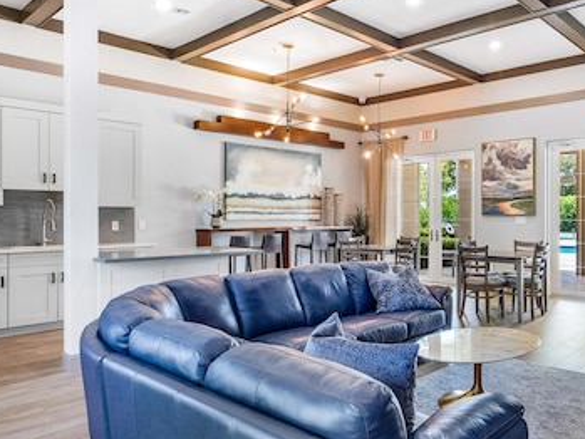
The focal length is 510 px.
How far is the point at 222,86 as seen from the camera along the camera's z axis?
8.12 meters

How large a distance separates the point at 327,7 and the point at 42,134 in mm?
3514

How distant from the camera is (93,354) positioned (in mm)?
2369

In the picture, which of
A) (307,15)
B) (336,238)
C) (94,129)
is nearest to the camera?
(94,129)

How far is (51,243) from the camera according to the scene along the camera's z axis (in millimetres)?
6606

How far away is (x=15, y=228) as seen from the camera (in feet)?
21.0

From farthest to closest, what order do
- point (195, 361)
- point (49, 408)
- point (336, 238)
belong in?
point (336, 238)
point (49, 408)
point (195, 361)

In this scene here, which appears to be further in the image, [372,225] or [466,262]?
[372,225]

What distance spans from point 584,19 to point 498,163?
2.74 metres

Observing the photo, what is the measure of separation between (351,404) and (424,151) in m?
8.31

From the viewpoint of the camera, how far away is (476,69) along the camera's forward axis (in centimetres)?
787

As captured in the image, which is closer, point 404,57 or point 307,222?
point 404,57

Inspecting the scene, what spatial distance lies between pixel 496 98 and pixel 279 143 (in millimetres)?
3686

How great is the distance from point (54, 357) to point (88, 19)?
2.97 metres

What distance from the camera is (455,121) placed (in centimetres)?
861

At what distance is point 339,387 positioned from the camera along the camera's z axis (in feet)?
4.54

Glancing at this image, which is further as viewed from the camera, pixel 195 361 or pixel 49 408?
pixel 49 408

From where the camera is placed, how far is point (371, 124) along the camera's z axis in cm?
996

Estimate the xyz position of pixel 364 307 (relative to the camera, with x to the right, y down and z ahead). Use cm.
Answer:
(64, 76, 440)

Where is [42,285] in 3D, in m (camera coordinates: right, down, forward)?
(-2.63, 0.71, 5.98)

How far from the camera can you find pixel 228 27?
6500 mm

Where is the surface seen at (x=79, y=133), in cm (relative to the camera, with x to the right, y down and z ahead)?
(-168, -70, 441)

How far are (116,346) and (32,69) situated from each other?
5227 mm
